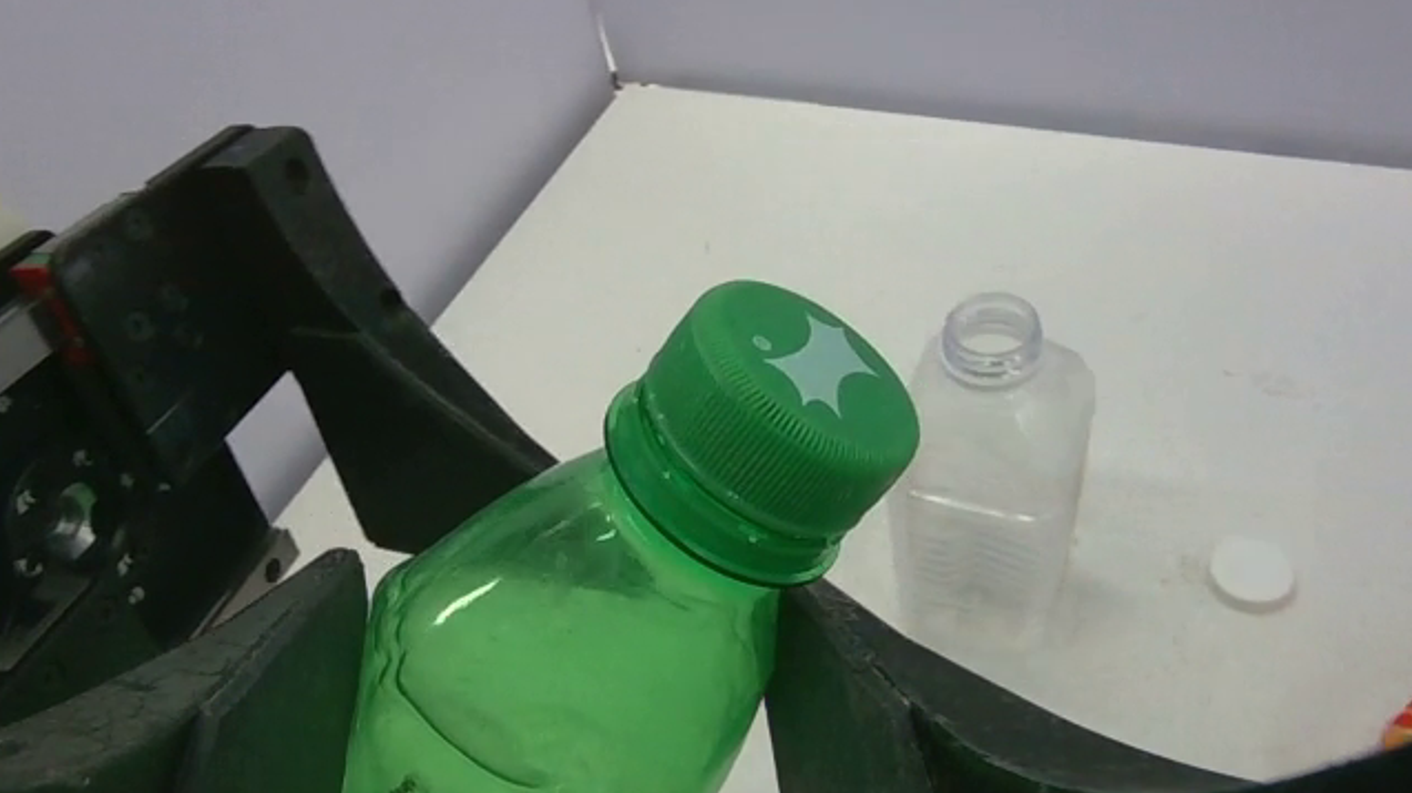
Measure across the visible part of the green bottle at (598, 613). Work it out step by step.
Physical span ≈ 4.7 cm
Endpoints: (457, 529), (754, 706)
Span in pixels = √((754 - 457)² + (706 - 529)²) = 346 px
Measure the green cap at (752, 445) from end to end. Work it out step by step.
Physical span ≈ 3.5 cm
Endpoints: (675, 540), (849, 327)
Span in pixels = √((849 - 675)² + (540 - 327)²) = 275 px
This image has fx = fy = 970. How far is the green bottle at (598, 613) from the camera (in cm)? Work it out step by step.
Distance from the camera = focal length · physical span / span in pixels = 970 · 4.7 / 346 = 13.2 cm
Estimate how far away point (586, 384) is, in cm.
73.5
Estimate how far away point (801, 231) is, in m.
0.76
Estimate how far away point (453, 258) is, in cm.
84.4
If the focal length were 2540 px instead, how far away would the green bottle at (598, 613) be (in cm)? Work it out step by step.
Distance from the camera = focal length · physical span / span in pixels = 2540 · 4.7 / 346 = 34.5 cm
